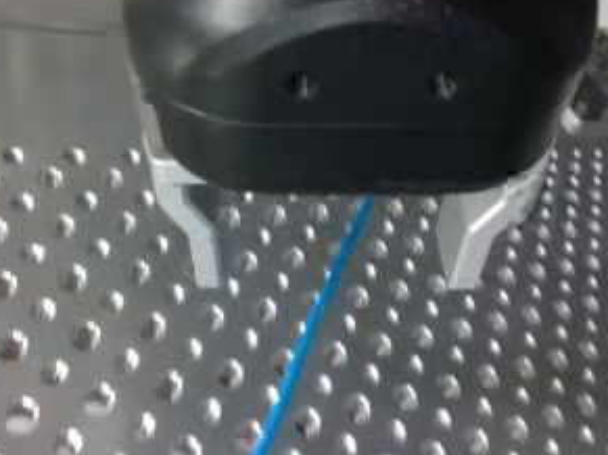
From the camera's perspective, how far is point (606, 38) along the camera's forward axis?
0.501 m

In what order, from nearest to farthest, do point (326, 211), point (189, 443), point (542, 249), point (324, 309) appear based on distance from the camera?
point (189, 443)
point (324, 309)
point (326, 211)
point (542, 249)

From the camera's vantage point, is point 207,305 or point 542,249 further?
point 542,249

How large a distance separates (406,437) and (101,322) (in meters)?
0.104

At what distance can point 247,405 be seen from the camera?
19.2 cm

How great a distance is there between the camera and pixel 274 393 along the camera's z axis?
19.9cm

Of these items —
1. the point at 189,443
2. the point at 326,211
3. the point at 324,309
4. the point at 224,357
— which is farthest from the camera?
the point at 326,211

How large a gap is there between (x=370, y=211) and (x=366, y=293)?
0.044 meters

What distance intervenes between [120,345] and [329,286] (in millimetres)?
81

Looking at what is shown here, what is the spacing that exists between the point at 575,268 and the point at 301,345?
158 millimetres

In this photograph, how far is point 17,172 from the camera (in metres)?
0.211

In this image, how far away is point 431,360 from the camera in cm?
23.3

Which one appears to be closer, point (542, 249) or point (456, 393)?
point (456, 393)

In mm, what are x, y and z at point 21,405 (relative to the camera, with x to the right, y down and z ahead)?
(-75, 47, 166)

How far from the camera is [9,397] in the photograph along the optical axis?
0.546ft

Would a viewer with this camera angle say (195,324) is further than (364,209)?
No

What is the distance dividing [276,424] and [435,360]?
7.1 centimetres

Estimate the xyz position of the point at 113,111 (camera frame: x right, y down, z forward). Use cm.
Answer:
(-7.4, -4.5, 24.6)

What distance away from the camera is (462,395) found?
229 millimetres

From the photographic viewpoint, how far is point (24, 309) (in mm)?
183

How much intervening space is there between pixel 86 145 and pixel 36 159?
19mm

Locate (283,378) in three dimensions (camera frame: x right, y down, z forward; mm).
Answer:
(-7, 49, 203)

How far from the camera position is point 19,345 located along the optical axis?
0.176 meters
